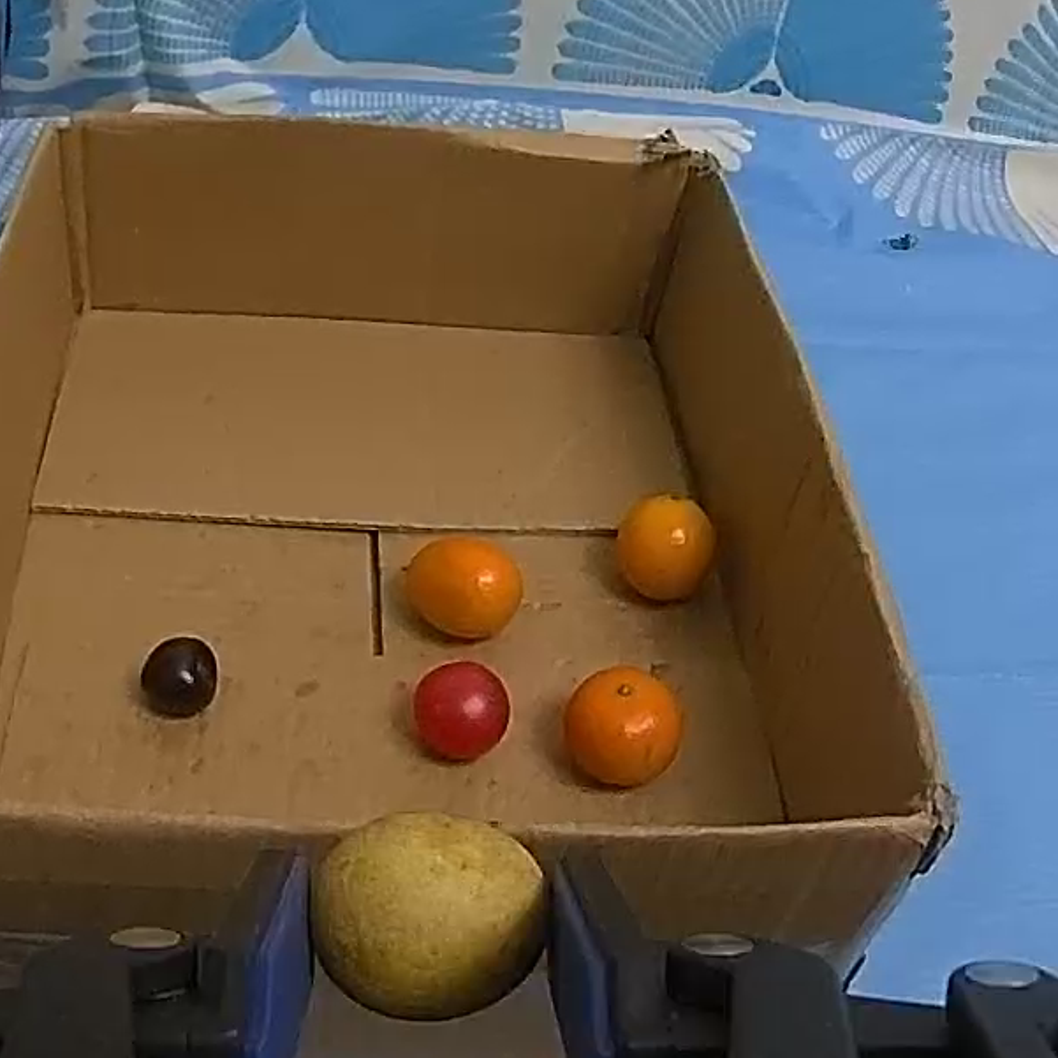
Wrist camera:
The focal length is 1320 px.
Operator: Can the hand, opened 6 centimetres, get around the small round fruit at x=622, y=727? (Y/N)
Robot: Y
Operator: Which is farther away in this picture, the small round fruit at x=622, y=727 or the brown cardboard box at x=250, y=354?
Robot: The brown cardboard box
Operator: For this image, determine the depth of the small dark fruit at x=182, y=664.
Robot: 42.5 centimetres
